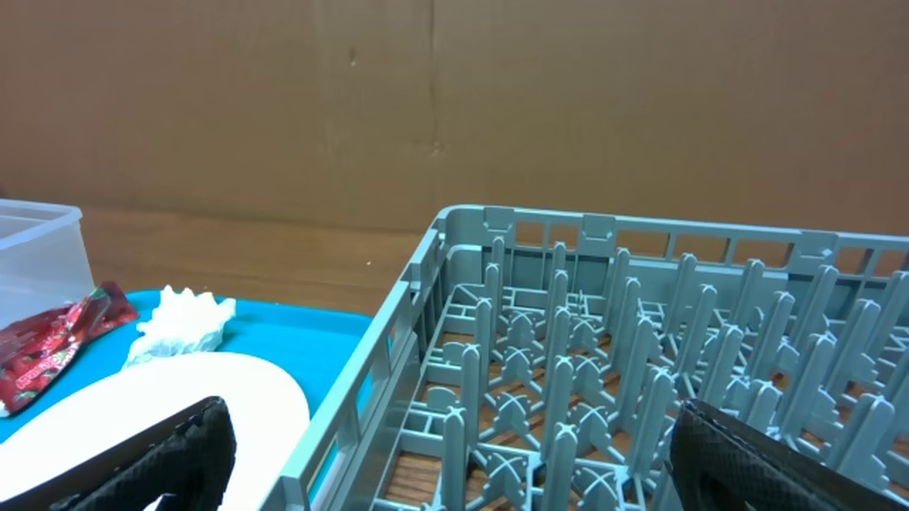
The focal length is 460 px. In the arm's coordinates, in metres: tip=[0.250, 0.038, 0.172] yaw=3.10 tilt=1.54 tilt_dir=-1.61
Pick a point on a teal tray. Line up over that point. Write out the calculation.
Teal tray: pixel (306, 342)
Going straight down, the gripper lands: below the picture
Offset right in the picture ≈ -0.130 m
Offset up in the picture ≈ 0.264 m
Picture right, in the arm's axes = (cos(yaw), sin(yaw)) = (cos(3.10), sin(3.10)) = (-0.999, 0.042)
Picture up, in the arm's axes = (-sin(yaw), cos(yaw)) = (-0.042, -0.999)
Move = offset right · picture right + offset up · picture up = -0.130 · (-0.999, 0.042) + 0.264 · (-0.042, -0.999) = (0.119, -0.269) m
Target = tip + move = (0.250, 0.038) + (0.119, -0.269) = (0.369, -0.231) m
Distance to move = √(0.119² + (-0.269)²) = 0.294 m
Lined up to begin with (within 0.02 m)? 0.294 ≥ 0.02, so no
